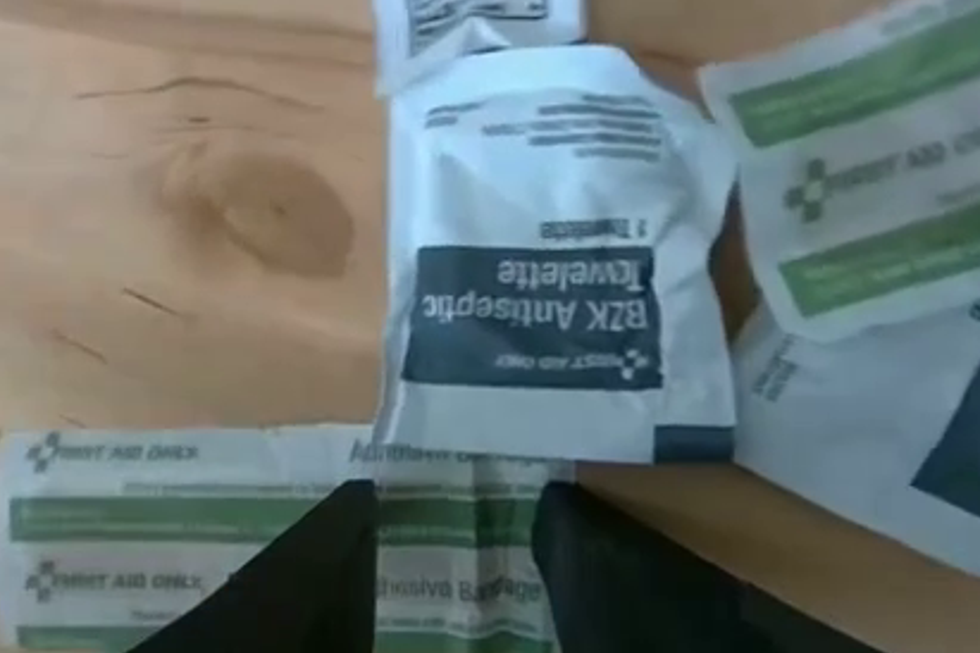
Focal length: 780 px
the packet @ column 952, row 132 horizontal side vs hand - Right
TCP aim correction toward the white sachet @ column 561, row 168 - Right by 0.007 meters, up by 0.048 meters
